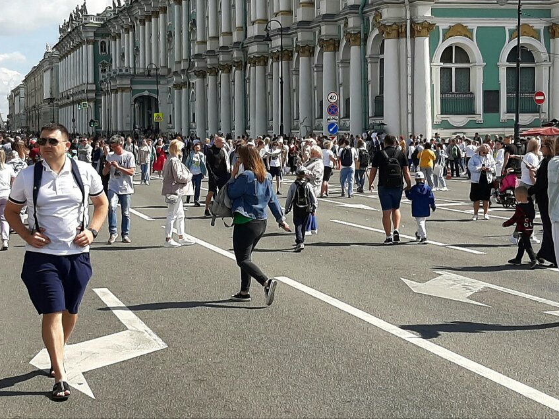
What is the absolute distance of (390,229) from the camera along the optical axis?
17.0 meters

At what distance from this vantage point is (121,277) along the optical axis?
507 inches

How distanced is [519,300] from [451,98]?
38.7m

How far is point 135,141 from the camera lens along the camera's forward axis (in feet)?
170

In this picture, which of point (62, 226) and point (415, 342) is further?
point (415, 342)

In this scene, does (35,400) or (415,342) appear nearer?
(35,400)

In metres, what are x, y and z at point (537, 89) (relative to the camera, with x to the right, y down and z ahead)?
(13.03, -6.04, 49.97)

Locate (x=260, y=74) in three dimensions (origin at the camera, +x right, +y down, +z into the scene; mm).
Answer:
(-1310, -9073, 66113)

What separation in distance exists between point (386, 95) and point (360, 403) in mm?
41875

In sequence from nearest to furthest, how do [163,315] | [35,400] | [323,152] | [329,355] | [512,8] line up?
[35,400] → [329,355] → [163,315] → [323,152] → [512,8]

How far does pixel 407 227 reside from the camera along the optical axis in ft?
63.7

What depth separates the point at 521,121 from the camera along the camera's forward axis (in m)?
50.2

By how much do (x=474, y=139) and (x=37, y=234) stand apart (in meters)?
39.8

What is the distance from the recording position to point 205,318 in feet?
32.3

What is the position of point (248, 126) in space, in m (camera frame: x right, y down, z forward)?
(-2.26, -6.09, 72.28)

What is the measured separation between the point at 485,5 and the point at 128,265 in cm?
3772

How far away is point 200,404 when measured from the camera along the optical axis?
22.0 feet

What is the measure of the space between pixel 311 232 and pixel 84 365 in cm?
1057

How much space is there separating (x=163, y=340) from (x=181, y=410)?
7.49 feet

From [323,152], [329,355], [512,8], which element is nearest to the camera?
[329,355]

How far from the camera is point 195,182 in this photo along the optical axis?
83.7 ft

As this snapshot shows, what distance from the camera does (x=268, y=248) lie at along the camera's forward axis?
53.0 ft

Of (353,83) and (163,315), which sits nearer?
(163,315)
